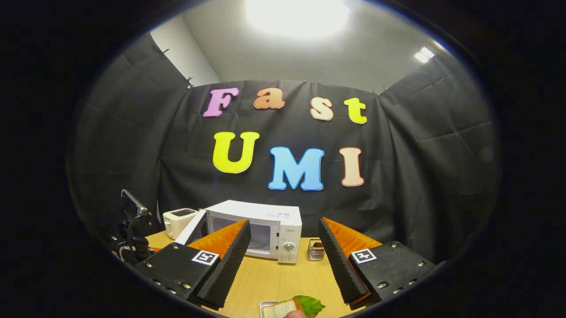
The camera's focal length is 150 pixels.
Q1. Give the 3D distance separating pixel (212,92) and pixel (237,123). Give it in cm. Return JSON.
A1. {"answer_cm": 45.9}

Q2. Pick the nearer of pixel (388,75) and pixel (237,123). Return JSON.
A2. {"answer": "pixel (237,123)"}

Q3. For this photo, is pixel (209,224) or pixel (224,90) closer to the camera? Return JSON.
A3. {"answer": "pixel (209,224)"}

